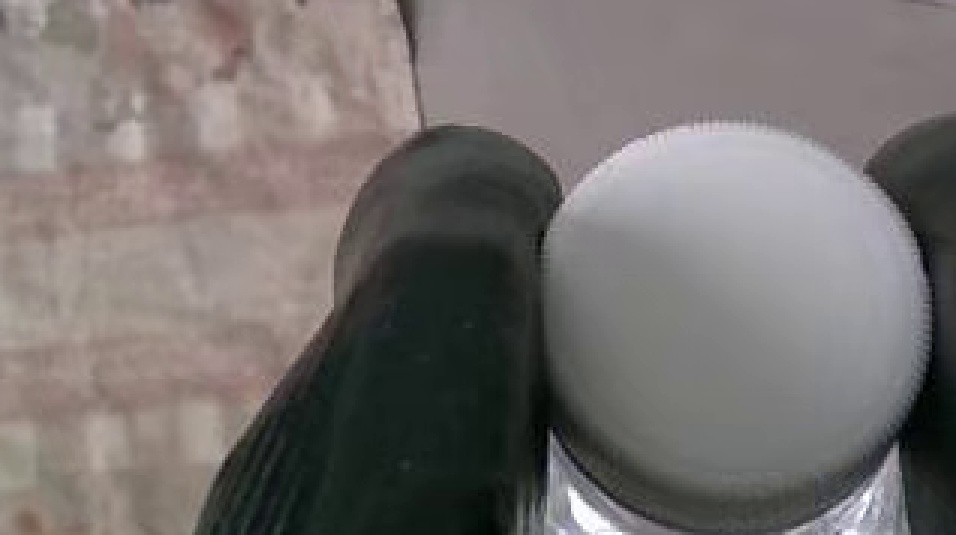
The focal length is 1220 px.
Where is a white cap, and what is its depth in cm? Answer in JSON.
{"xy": [732, 278], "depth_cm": 7.8}
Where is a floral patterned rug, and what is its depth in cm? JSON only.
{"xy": [43, 172], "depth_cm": 67.0}
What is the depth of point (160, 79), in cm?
66.9
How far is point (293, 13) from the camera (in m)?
0.668
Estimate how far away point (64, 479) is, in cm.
65.9
